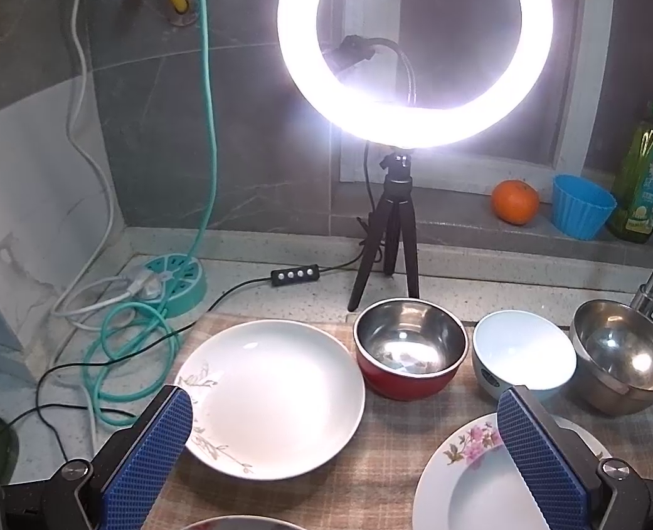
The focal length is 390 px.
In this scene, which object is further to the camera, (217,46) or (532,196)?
(532,196)

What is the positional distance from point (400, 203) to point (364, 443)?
257 mm

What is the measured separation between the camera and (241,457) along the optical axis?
29.8cm

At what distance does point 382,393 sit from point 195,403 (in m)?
0.179

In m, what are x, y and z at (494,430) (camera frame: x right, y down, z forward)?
(0.146, 0.144, 0.293)

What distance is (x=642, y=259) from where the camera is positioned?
1.617 ft

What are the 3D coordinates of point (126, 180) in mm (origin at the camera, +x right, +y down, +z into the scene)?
(-317, -136, 542)

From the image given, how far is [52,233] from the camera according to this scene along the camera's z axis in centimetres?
42.2

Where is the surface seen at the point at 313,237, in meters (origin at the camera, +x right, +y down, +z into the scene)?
(-0.019, -0.040, 0.561)

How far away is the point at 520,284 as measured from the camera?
1.787 ft

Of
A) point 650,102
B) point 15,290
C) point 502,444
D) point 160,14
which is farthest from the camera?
point 650,102

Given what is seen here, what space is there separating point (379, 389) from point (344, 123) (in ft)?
0.835

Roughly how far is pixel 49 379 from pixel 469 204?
25.82 inches

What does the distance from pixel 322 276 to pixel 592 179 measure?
0.505m

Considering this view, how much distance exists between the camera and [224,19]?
0.398m

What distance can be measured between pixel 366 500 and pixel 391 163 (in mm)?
337

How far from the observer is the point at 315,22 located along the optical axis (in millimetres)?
278

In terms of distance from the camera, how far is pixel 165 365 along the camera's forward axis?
1.390 ft

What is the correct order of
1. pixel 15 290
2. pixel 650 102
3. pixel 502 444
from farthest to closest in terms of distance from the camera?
pixel 650 102, pixel 15 290, pixel 502 444

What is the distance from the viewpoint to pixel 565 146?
1.746 feet

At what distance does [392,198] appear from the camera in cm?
42.5

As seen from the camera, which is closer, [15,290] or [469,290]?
[15,290]

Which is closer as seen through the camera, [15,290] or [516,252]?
[15,290]
